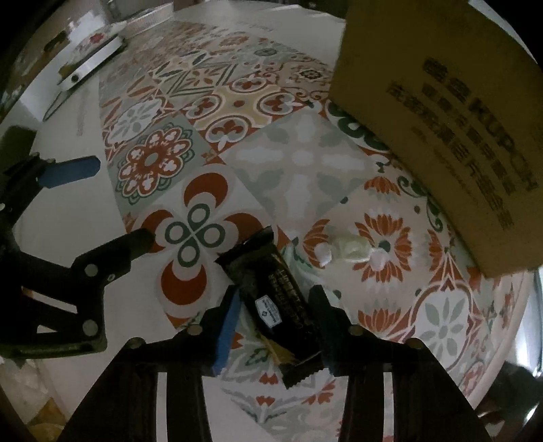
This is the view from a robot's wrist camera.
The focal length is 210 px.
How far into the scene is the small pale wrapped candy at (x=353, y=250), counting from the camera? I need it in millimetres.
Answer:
about 123 mm
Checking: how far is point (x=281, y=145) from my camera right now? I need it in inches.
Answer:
about 6.2 in
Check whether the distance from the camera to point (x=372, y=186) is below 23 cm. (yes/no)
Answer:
yes
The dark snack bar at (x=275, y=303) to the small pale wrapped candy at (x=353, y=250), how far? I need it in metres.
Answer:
about 0.057 m
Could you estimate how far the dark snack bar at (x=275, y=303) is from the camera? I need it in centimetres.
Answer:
about 11.7 cm
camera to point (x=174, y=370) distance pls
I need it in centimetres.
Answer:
about 5.1 cm
